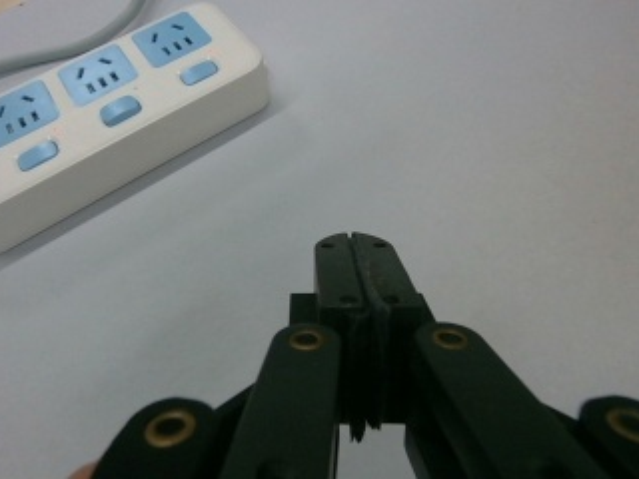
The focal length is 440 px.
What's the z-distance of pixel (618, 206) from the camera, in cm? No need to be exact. 20 centimetres
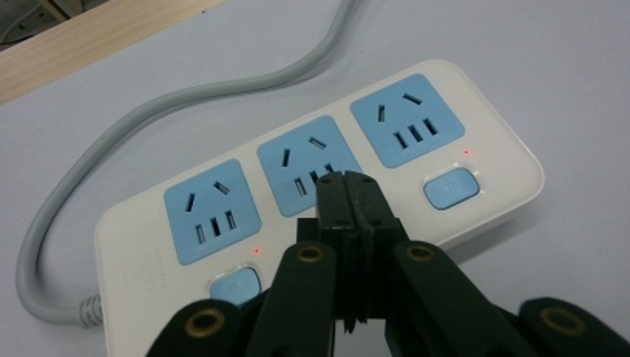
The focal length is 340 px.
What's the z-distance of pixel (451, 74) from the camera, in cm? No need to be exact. 14 centimetres
